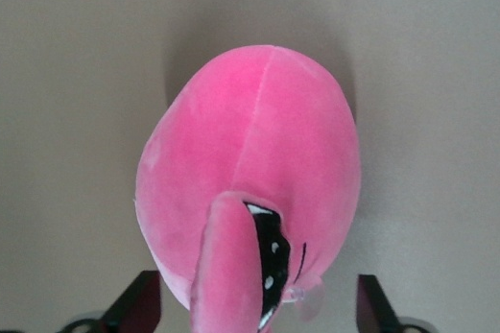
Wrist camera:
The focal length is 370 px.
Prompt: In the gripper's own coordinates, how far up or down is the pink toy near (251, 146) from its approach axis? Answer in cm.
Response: Nudge it 6.7 cm up.

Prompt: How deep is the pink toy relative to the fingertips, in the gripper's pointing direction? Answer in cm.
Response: Roughly 2.2 cm ahead of the tips.

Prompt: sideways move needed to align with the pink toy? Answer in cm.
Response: From here, 0.4 cm left.

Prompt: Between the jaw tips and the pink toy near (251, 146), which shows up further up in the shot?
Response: The pink toy near (251, 146) is further up in the shot.

